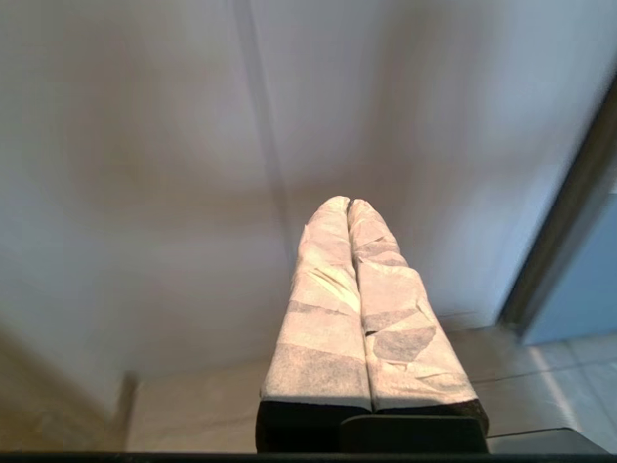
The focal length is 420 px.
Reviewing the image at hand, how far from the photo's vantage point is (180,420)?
1080mm

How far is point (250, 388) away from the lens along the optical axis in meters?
1.128

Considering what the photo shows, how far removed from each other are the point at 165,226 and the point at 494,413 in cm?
91.6

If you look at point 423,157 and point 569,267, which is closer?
point 423,157

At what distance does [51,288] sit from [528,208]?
0.925m

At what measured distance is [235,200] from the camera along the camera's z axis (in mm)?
706

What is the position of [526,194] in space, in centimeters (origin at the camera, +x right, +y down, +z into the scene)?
(41.8, -7.2, 81.6)

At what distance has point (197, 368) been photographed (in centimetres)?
112.0

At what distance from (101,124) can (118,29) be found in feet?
0.432

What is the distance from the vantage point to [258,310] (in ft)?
3.170

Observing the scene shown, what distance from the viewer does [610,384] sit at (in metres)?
1.095

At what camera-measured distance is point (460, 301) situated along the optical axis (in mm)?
1087

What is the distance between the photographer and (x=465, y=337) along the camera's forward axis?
1201 millimetres

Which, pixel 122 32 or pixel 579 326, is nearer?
pixel 122 32

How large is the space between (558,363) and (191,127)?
1.120 metres

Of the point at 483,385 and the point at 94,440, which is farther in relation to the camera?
the point at 483,385

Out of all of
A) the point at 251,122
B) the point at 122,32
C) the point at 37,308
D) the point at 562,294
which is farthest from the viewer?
the point at 562,294

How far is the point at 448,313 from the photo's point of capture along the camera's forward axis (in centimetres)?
111.8

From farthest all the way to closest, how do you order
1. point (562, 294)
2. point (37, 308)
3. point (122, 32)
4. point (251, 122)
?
point (562, 294) → point (37, 308) → point (251, 122) → point (122, 32)

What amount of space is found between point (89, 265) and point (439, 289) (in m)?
0.761

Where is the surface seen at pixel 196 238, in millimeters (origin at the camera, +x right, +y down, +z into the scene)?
(-201, 11, 754)

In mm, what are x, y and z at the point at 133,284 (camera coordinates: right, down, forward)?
(-340, 101, 814)

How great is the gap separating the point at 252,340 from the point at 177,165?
571 millimetres
